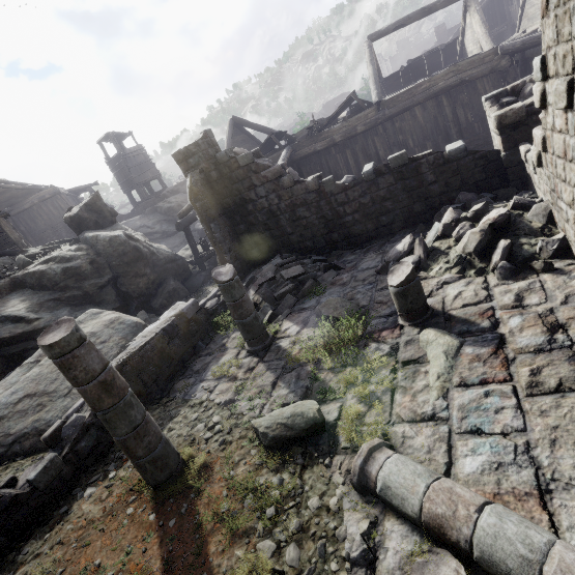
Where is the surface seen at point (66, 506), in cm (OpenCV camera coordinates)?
(-399, 394, 600)

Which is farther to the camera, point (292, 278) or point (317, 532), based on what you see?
point (292, 278)

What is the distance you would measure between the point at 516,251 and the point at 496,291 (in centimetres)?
116

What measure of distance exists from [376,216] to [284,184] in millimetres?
3329

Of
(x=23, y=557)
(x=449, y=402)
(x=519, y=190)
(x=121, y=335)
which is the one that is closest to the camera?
(x=449, y=402)

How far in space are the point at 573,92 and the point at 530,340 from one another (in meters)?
3.45

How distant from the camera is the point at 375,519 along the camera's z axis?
12.8 ft

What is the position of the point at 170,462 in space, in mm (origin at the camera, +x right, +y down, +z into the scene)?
(-1902, 2827, 5395)

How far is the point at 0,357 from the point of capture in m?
12.0

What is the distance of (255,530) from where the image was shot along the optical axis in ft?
14.1

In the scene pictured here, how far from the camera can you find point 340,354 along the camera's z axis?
6609 millimetres

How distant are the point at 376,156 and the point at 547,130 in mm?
10624

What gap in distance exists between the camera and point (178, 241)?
31.7 metres

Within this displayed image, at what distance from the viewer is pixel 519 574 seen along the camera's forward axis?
277 cm

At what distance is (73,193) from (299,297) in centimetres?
4046

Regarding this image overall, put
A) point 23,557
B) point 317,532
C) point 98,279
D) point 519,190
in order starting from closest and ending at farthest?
point 317,532, point 23,557, point 519,190, point 98,279

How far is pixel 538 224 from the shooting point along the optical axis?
23.3 ft

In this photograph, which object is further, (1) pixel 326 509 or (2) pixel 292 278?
(2) pixel 292 278

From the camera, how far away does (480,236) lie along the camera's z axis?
7.08 m

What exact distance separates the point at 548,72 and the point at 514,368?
14.9 ft

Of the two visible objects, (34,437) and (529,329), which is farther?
(34,437)

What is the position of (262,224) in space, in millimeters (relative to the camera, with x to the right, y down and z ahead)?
(-959, -2429, 12565)

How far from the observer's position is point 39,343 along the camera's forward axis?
14.3 feet
